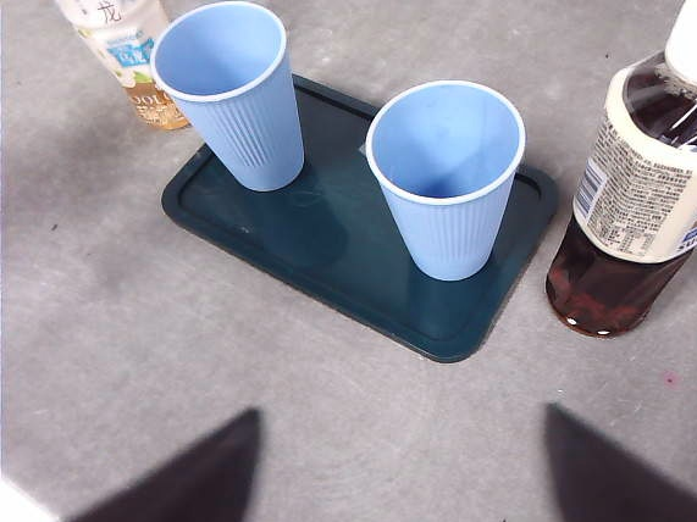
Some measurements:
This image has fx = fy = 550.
to line up with the gripper, the tray at (321, 234) should go in the frame to the right.
Left/right direction to push the tray at (321, 234) to the bottle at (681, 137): right.
If the bottle were picked up and set down at the blue cup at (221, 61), it would have traveled across the image to the left.
versus the bottle, the blue cup in camera depth: farther
In this shot, the vertical image direction of the tray at (321, 234) with respect to the blue cup is down.
The way the tray at (321, 234) must go, vertically in the frame, to land at the bottle is up.
